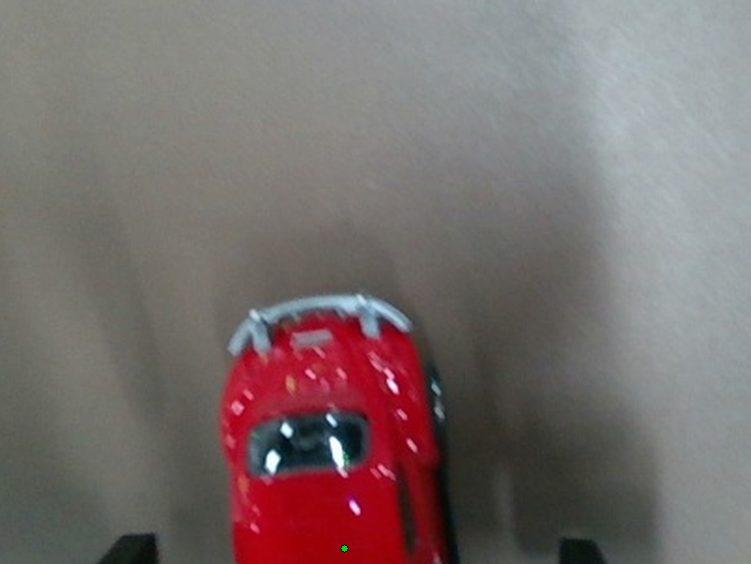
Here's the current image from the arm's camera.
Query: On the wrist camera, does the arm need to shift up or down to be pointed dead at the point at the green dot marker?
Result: Up
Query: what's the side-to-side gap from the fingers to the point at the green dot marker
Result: Left: 2 millimeters
